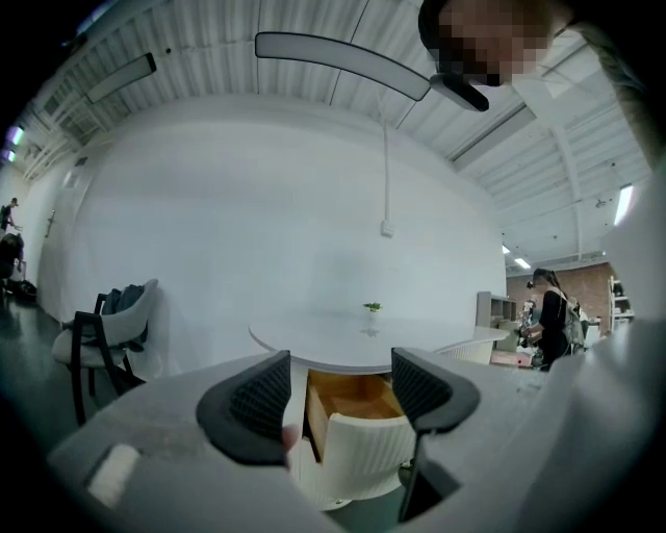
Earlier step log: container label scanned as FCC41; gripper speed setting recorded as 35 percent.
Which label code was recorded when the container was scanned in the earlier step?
FCC41
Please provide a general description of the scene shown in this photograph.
The photograph is a wide-angle view of a bright indoor space with white walls and a ribbed white ceiling with hanging lights. Two dark gripper jaws in the foreground point towards white furniture with an open, wood-lined drawer. A chair stands to the left, and people are visible towards the edges of the room.
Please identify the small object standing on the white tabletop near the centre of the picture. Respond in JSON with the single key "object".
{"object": "small green potted plant"}
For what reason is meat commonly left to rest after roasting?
Resting allows the juices to redistribute, so that less liquid is lost when the meat is carved.
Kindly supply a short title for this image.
Gripper Before an Open Drawer
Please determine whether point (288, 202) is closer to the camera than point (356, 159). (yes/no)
Yes.
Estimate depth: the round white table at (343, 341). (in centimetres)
From the viewpoint of this photo, the round white table at (343, 341) is 35.9 cm away.
